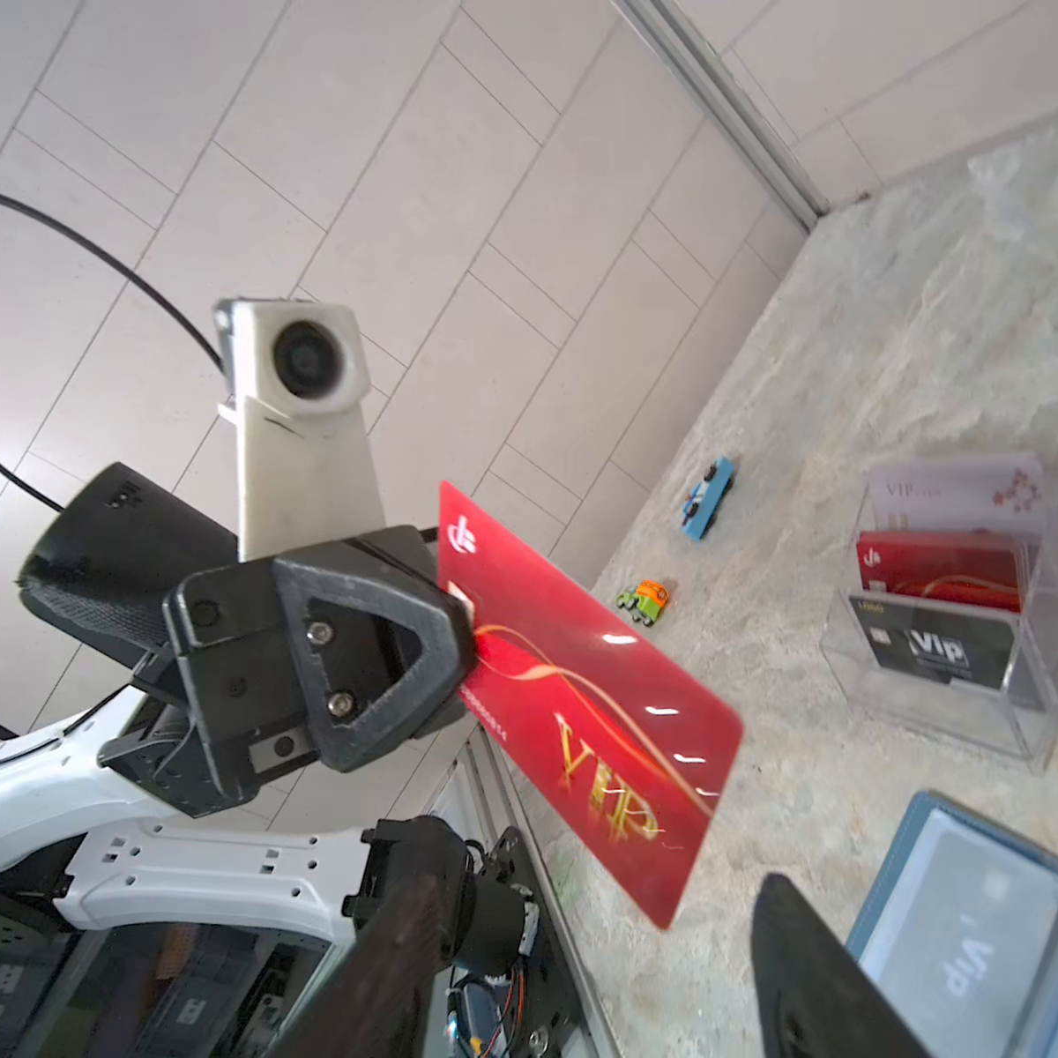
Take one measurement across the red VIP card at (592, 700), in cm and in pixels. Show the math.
Actual size ≈ 8.5 cm
Edge pixels: (441, 526), (706, 832)
Apparent size = √((706 - 441)² + (832 - 526)²) = 405 px
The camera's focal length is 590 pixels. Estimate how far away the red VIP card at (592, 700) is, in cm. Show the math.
Depth = focal length × actual size / apparent size = 590 × 8.5 / 405 = 12.4 cm
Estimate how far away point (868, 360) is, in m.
0.511
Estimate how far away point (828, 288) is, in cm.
61.9
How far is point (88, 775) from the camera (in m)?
0.287
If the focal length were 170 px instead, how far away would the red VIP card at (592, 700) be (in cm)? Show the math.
Depth = focal length × actual size / apparent size = 170 × 8.5 / 405 = 3.6 cm
